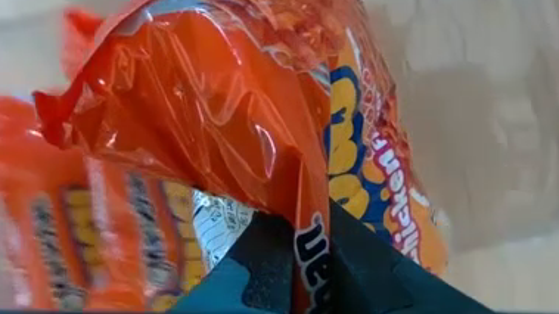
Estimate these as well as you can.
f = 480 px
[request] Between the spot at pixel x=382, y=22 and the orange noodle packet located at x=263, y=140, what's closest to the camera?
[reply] The orange noodle packet located at x=263, y=140
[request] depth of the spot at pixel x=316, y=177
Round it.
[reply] Around 9 centimetres
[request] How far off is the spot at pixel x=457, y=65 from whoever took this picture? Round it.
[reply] Around 23 centimetres
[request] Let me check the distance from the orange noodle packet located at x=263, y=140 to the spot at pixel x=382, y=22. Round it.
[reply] Around 17 centimetres
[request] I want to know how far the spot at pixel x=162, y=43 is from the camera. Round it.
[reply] Around 9 centimetres
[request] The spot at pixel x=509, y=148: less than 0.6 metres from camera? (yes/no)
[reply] Yes
